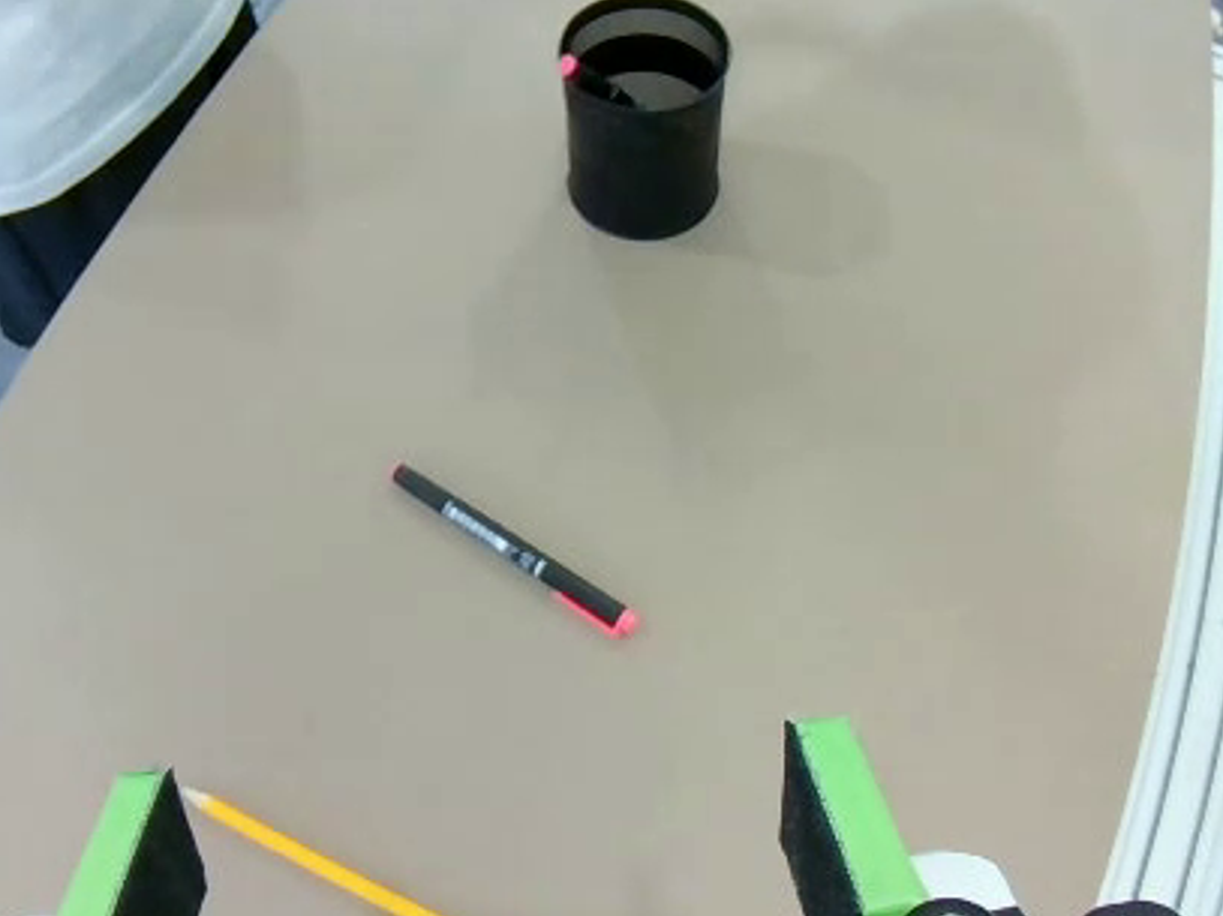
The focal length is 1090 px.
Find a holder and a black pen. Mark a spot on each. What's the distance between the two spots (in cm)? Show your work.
Holder: at (647, 121), depth: about 48.2 cm
Black pen: at (512, 554), depth: about 49.0 cm
Offset in the image plane: about 20.9 cm
Depth offset = 49.0 - 48.2 = 0.8 cm
Distance = sqrt(offset in the image plane^2 + depth offset^2) = sqrt(20.9^2 + 0.8^2) = 20.9 cm
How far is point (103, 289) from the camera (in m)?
0.595
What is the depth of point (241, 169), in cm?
61.8
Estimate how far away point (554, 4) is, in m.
0.646
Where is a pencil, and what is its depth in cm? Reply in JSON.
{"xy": [368, 887], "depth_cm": 43.6}
